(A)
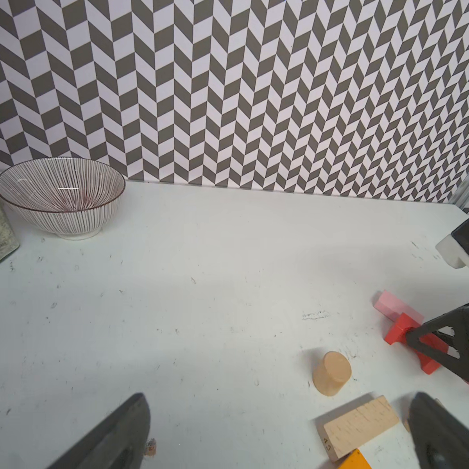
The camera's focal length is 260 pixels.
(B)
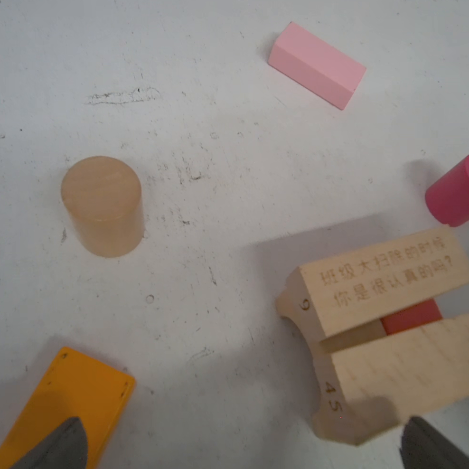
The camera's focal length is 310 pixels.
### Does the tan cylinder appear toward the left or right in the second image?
left

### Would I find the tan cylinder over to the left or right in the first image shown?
right

